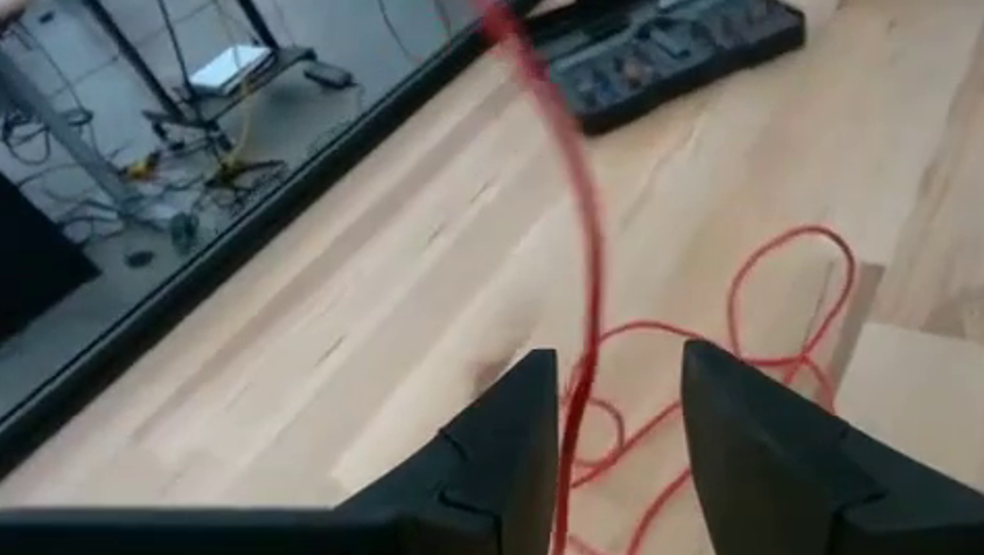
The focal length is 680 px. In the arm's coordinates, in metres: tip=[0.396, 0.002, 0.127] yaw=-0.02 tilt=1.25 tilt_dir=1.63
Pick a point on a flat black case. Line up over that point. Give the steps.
Flat black case: pixel (665, 38)
Spot straight below the gripper: below the picture
Gap right in the picture ≈ 0.040 m
Gap up in the picture ≈ 0.366 m
Picture right, in the arm's axes = (cos(yaw), sin(yaw)) = (cos(-0.02), sin(-0.02)) = (1.000, -0.020)
Picture up, in the arm's axes = (-sin(yaw), cos(yaw)) = (0.020, 1.000)
Move = gap right * picture right + gap up * picture up = 0.040 * (1.000, -0.020) + 0.366 * (0.020, 1.000) = (0.047, 0.365) m
New position = tip + move = (0.396, 0.002) + (0.047, 0.365) = (0.443, 0.367) m
Length of the move = sqrt(0.047^2 + 0.365^2) = 0.368 m
Lined up before the move (within 0.02 m)? 0.368 >= 0.02, so no
